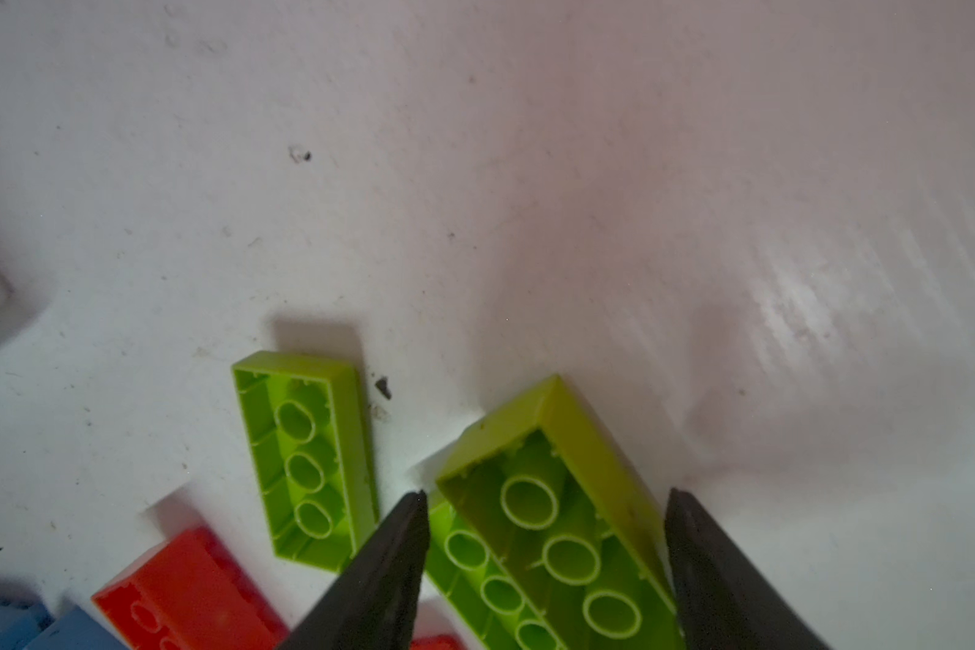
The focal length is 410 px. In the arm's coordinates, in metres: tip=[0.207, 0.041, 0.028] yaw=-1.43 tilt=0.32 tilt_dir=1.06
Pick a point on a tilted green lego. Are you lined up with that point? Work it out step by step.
Tilted green lego: at (562, 520)
Going straight down, the gripper lands at: (536, 515)
Offset right in the image ≈ 0.006 m
Offset up in the image ≈ 0.000 m
Image right, in the arm's axes = (cos(yaw), sin(yaw)) = (cos(-1.43), sin(-1.43)) = (0.140, -0.990)
Image up, in the arm's axes = (-sin(yaw), cos(yaw)) = (0.990, 0.140)
Move = offset right * image right + offset up * image up = 0.006 * (0.140, -0.990) + 0.000 * (0.990, 0.140) = (0.001, -0.006) m
Target = tip + move = (0.207, 0.041) + (0.001, -0.006) = (0.208, 0.035) m
Length of the move = sqrt(0.001^2 + (-0.006)^2) = 0.006 m
Lined up (within 0.02 m)? 0.006 < 0.02, so yes
